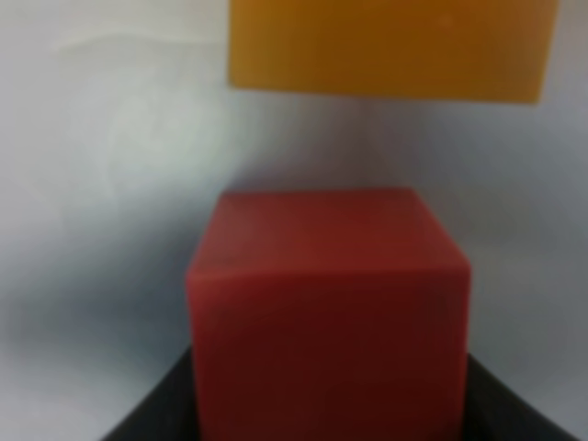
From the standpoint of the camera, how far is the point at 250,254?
0.09m

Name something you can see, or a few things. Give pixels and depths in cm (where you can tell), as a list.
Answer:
- orange cube [390,47]
- red cube [327,313]: 8.7 cm

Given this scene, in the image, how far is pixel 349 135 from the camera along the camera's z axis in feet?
0.36

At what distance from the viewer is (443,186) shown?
0.368ft

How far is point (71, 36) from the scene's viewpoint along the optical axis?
0.10 meters

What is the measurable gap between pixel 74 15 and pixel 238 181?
4.1 centimetres

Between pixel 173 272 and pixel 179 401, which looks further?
pixel 173 272

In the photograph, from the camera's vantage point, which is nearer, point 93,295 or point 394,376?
point 394,376

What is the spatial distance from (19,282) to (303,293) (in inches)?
2.60

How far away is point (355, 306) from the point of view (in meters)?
0.09

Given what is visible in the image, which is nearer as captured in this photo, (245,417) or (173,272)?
(245,417)

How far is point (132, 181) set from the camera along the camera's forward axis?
11.0 cm

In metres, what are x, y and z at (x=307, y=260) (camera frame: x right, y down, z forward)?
(0.002, 0.006, 0.088)

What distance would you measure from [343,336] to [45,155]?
0.217 ft

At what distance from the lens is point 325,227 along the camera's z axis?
0.329ft

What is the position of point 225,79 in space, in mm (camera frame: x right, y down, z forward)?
(-13, -27, 106)

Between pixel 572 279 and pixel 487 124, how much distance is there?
0.127 ft

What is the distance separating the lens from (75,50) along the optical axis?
0.335ft
